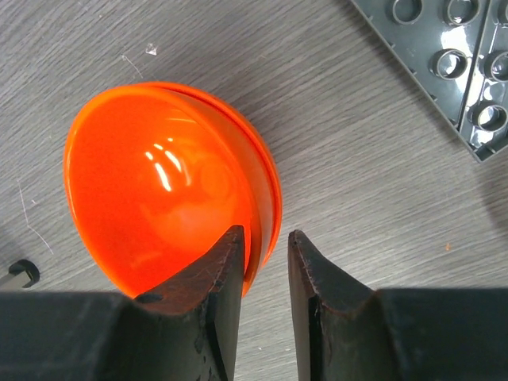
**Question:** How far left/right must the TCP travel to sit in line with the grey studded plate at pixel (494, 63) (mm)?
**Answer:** 105mm to the right

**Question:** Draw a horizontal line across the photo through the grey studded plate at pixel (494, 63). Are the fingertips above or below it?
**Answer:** below

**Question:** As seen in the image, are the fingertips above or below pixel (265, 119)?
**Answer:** below

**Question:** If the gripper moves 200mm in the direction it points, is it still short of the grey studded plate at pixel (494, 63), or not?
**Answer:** no

